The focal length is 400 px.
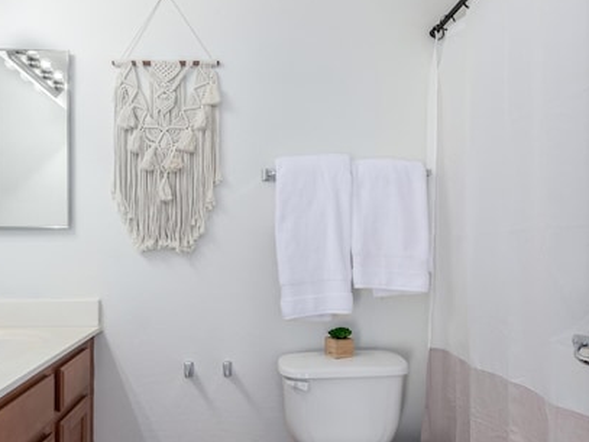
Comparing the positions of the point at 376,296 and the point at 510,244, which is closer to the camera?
the point at 510,244

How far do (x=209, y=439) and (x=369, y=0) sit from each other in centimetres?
182

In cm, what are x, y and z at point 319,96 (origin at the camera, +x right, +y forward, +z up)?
(9, 159, 48)

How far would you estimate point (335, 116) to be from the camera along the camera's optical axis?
1593 mm

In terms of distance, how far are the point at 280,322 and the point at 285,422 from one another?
1.21 feet

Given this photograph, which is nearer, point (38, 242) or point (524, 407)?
point (524, 407)

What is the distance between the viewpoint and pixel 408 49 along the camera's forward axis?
5.39 feet

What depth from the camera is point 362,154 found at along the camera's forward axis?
1.60m

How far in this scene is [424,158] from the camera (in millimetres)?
1630

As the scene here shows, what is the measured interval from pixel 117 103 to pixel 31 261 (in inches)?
26.9

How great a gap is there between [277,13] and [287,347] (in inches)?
51.0

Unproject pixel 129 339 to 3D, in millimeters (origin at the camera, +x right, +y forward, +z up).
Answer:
(-636, 1442, -456)

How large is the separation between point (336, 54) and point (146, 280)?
1.15m

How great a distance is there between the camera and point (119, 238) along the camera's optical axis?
4.79 feet

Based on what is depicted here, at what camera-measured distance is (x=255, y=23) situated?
5.16 ft

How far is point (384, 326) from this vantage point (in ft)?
5.19

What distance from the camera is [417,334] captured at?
1.60 meters

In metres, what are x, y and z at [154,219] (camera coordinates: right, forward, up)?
(-0.54, 1.46, 0.00)

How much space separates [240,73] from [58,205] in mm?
858

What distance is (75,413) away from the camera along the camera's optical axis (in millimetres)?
1221

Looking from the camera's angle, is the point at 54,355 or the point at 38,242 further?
the point at 38,242
